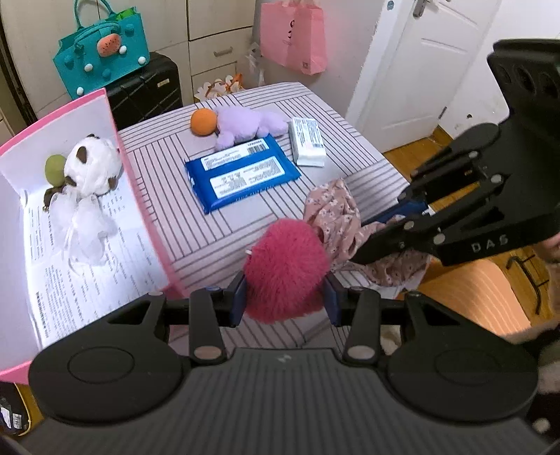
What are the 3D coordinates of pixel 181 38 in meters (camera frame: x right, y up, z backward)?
(-0.424, 0.747, -0.846)

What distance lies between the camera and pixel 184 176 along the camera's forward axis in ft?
1.069

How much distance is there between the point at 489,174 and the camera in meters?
0.123

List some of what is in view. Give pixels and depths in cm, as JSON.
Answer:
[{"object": "pink pompom", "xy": [285, 268], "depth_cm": 14.3}]

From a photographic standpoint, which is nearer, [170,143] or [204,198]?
[204,198]

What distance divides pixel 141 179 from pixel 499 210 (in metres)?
0.372

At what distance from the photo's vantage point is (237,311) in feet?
0.377

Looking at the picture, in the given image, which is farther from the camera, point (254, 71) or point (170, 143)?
point (254, 71)

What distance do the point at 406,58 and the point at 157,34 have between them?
0.980 metres

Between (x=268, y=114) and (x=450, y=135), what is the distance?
1.619m

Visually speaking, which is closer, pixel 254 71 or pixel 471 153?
pixel 471 153

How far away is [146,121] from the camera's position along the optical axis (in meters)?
0.374

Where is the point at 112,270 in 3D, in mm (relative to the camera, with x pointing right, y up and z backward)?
(-189, -59, -241)

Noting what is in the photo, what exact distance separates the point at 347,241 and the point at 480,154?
119 mm

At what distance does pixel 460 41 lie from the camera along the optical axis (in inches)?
32.13

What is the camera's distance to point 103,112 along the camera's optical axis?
0.268 metres

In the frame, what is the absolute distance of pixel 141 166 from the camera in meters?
0.325

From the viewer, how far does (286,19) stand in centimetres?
78.1
